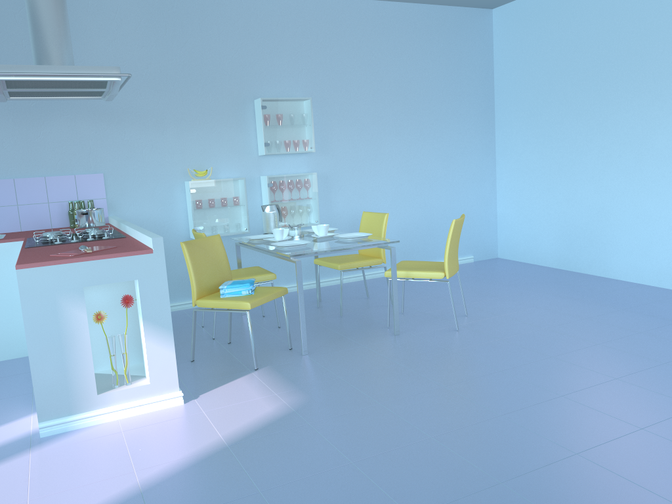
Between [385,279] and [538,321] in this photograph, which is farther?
[385,279]

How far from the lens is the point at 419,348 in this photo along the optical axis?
11.0ft

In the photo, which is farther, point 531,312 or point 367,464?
point 531,312

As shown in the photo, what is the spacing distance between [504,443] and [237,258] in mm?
2623

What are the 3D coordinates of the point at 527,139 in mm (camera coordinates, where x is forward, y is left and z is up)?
(5541, -1821, 1072)

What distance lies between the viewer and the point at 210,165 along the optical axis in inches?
184

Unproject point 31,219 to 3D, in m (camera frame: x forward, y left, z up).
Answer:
(4.14, 2.16, 0.23)

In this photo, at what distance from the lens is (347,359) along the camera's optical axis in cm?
325

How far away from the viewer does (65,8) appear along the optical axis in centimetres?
318

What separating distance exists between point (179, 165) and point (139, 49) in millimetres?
892

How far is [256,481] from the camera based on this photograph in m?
2.03

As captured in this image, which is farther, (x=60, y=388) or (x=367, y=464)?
(x=60, y=388)

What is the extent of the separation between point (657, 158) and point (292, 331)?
2.98m

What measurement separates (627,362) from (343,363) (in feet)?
4.75

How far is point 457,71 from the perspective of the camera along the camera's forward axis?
566cm

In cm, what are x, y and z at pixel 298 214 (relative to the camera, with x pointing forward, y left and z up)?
(490, 31, 32)

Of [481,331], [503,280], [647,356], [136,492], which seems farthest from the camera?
[503,280]

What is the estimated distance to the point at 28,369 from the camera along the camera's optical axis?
3.42 meters

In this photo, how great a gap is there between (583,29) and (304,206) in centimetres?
272

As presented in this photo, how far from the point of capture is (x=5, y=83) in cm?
291

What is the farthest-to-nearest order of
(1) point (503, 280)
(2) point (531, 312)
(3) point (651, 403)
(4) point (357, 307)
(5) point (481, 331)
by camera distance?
(1) point (503, 280), (4) point (357, 307), (2) point (531, 312), (5) point (481, 331), (3) point (651, 403)

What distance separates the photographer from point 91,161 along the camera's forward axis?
4284 millimetres

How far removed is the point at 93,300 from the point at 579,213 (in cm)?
401
